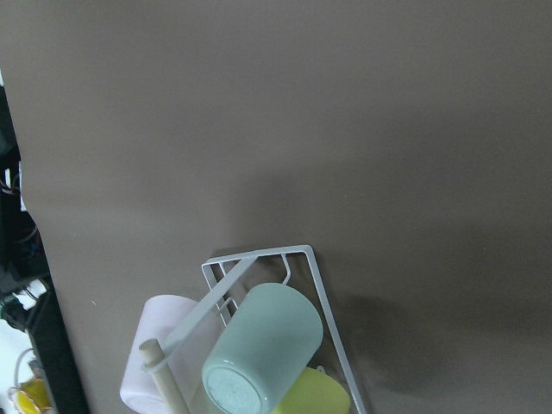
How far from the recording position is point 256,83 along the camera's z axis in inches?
15.00

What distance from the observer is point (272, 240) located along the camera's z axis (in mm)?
421

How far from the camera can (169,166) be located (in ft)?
1.460

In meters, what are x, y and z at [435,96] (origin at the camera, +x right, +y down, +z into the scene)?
(0.130, -0.092, 0.326)

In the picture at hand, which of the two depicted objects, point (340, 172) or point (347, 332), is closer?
point (340, 172)

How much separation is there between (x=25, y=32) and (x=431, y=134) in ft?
1.539

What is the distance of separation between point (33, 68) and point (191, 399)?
1.391ft

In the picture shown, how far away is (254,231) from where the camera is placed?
0.426 meters

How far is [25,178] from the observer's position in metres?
0.535

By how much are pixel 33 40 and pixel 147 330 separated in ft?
1.211

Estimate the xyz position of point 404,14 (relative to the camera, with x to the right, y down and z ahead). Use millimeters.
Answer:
(102, -156, 319)

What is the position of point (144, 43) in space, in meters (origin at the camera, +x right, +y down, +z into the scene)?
(-0.136, -0.171, 0.414)

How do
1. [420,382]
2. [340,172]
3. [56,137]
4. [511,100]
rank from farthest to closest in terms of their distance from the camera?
1. [56,137]
2. [420,382]
3. [340,172]
4. [511,100]

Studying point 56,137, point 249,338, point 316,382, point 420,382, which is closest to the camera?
point 249,338

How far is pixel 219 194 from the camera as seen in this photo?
430 mm

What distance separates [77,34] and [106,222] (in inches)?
8.63

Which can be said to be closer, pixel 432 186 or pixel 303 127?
pixel 432 186

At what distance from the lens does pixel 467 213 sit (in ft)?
1.121

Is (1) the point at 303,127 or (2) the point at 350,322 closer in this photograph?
(1) the point at 303,127

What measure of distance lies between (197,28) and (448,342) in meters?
0.385

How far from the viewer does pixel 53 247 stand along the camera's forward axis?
555 mm

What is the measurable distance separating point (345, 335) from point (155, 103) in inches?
12.49

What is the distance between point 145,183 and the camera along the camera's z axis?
18.25 inches
